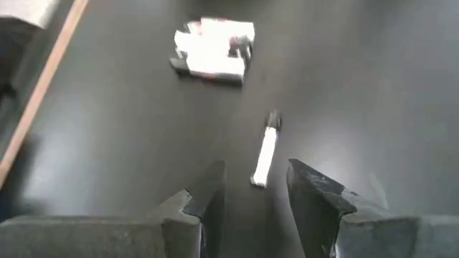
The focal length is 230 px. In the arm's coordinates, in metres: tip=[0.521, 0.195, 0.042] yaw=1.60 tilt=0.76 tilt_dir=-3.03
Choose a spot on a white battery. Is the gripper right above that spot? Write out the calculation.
White battery: at (265, 158)
Where the gripper would land: (253, 181)
Offset right in the image: about 0.007 m
Offset up in the image: about 0.014 m
Image right, in the arm's axes = (cos(yaw), sin(yaw)) = (cos(1.60), sin(1.60)) = (-0.029, 1.000)
Image up, in the arm's axes = (-sin(yaw), cos(yaw)) = (-1.000, -0.029)
Move = offset right * image right + offset up * image up = 0.007 * (-0.029, 1.000) + 0.014 * (-1.000, -0.029) = (-0.014, 0.007) m
Target = tip + move = (0.521, 0.195) + (-0.014, 0.007) = (0.507, 0.202) m
Length of the move = sqrt((-0.014)^2 + 0.007^2) = 0.016 m
Lined up (within 0.02 m)? 0.016 < 0.02, so yes
